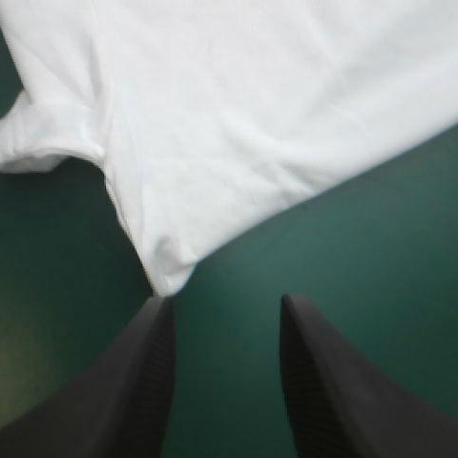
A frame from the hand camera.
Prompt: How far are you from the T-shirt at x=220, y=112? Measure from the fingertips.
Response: Around 174 mm.

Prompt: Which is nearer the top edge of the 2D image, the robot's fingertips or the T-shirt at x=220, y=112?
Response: The T-shirt at x=220, y=112.

